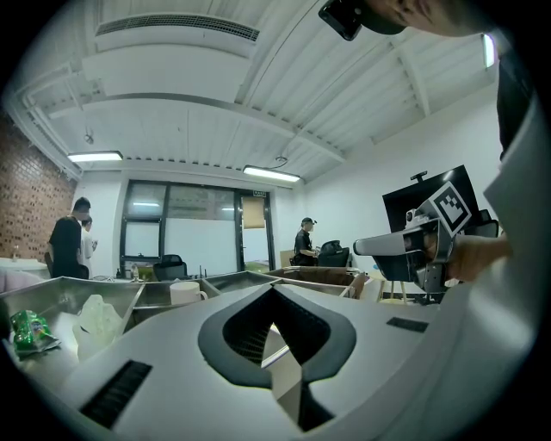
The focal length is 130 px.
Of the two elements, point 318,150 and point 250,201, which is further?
point 250,201

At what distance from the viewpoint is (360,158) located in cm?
225.9

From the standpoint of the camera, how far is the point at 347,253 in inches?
64.54

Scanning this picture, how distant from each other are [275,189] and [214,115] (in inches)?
88.31

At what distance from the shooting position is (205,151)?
2074mm

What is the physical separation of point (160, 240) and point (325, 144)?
368.6 centimetres

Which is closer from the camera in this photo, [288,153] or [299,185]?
[288,153]

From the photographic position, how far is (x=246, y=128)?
1.775 metres

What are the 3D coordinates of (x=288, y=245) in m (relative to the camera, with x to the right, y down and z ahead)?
(0.321, 0.632, 3.221)

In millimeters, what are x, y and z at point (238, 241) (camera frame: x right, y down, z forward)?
(-854, 498, 2899)

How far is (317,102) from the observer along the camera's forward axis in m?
1.418

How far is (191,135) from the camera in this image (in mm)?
1644

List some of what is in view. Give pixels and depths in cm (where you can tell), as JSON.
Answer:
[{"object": "green packet", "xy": [28, 331]}, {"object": "cup", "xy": [184, 293], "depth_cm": 27.5}]

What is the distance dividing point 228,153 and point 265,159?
30.96 inches

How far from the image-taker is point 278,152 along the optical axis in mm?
2438

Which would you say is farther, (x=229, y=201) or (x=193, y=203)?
(x=229, y=201)

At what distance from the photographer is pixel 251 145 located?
2189 millimetres

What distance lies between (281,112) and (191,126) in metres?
1.356
